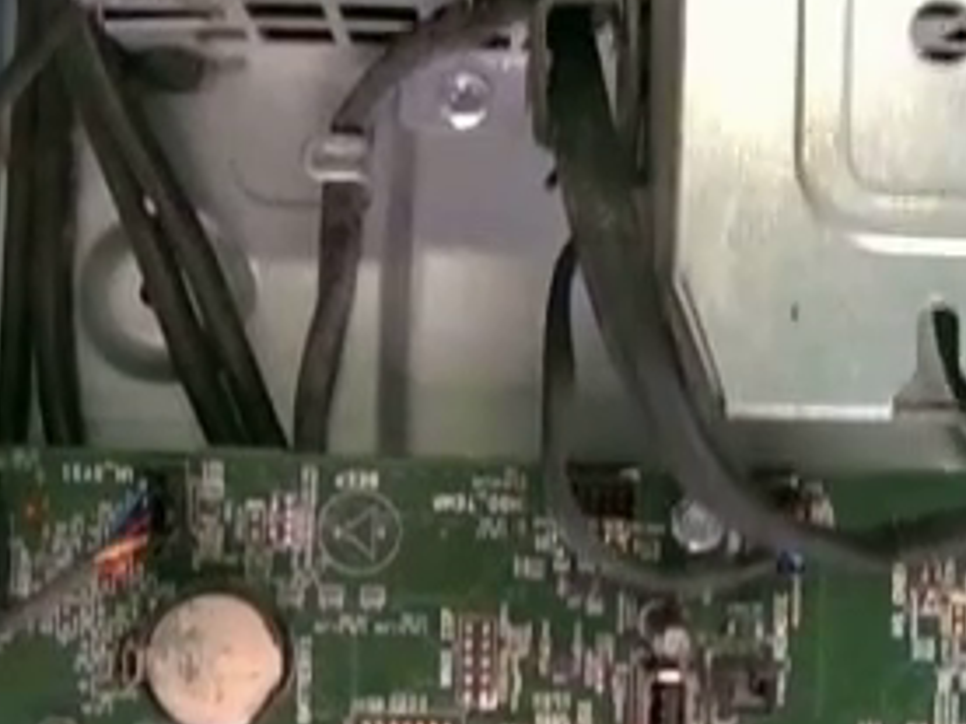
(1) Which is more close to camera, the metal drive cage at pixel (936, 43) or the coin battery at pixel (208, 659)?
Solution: the metal drive cage
